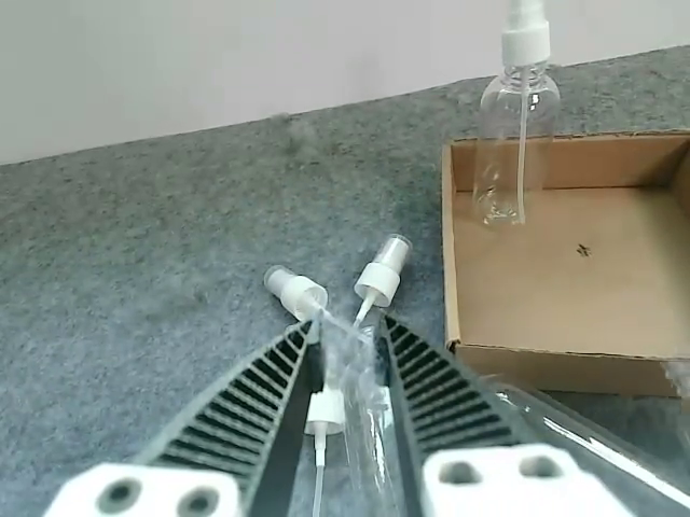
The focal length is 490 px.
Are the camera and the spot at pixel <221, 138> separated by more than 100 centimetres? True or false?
false
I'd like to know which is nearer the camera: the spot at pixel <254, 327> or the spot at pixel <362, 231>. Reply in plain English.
Looking at the spot at pixel <254, 327> and the spot at pixel <362, 231>, what sits nearer the lens is the spot at pixel <254, 327>.
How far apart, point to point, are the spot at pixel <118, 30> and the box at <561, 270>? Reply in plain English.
Straight-line distance, the spot at pixel <118, 30> to the box at <561, 270>: 54.9 centimetres.
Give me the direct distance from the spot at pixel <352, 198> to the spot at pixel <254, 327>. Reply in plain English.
The direct distance between the spot at pixel <352, 198> and the spot at pixel <254, 327> works out to 17.8 centimetres.
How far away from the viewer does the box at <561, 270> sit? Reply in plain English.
In this image, the depth of the box at <561, 270> is roughly 38.1 centimetres.
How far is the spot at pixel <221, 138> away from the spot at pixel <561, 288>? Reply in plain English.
The Euclidean distance from the spot at pixel <221, 138> to the spot at pixel <561, 288> measures 44.3 centimetres.
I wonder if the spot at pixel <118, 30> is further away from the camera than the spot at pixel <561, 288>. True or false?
true
